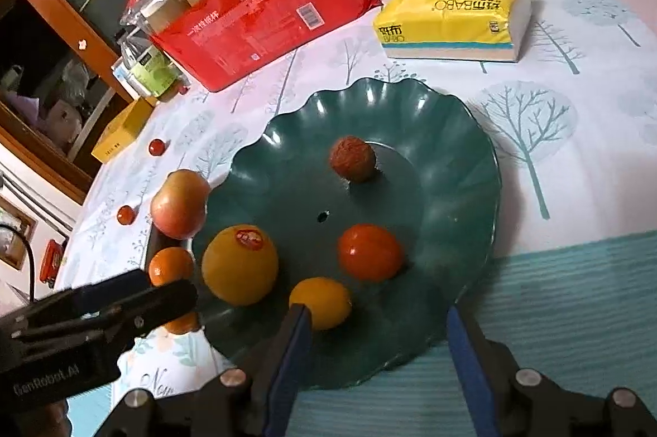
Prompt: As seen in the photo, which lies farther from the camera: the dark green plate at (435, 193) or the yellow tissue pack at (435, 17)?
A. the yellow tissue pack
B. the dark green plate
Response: A.

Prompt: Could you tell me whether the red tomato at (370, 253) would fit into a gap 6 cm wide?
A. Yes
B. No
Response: A.

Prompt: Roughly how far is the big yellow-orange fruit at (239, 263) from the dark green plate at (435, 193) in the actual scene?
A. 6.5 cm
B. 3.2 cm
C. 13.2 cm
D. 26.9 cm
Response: C.

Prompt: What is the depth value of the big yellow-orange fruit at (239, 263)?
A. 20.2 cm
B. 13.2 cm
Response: A.

